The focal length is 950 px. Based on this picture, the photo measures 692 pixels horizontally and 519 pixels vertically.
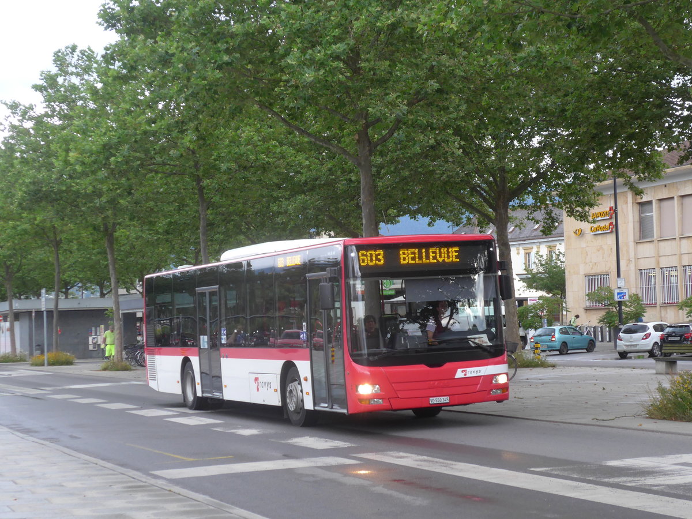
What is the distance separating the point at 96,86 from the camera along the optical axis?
118 feet

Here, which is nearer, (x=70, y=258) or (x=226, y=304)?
(x=226, y=304)

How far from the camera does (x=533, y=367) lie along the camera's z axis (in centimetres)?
3077

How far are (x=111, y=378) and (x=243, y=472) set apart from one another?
2625 cm

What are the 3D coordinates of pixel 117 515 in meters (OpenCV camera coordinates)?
(-1.83, 2.05, 7.62)

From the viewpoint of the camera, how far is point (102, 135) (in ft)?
97.5

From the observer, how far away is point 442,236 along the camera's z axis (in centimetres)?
1437

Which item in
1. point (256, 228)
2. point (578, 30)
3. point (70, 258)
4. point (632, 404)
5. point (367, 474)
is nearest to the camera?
point (367, 474)

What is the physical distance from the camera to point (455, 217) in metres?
35.9

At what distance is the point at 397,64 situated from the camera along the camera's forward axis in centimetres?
2105

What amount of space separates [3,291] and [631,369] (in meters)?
54.6

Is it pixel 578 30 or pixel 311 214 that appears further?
pixel 311 214

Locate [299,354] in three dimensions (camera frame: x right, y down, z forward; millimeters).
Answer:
(-754, 1531, 15281)

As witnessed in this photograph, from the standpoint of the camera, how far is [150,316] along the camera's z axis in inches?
898

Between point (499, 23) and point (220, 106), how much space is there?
10504mm

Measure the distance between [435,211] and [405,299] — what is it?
20237mm

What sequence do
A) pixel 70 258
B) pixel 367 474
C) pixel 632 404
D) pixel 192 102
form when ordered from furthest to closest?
pixel 70 258 > pixel 192 102 > pixel 632 404 > pixel 367 474

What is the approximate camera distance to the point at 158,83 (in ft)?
76.5

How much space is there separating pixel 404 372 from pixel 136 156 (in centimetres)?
1787

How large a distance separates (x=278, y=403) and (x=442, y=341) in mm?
3659

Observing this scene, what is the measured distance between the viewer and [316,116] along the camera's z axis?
24016 millimetres

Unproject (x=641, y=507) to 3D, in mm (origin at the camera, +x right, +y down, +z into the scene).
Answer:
(2332, 1959, 7520)

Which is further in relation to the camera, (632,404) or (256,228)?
(256,228)
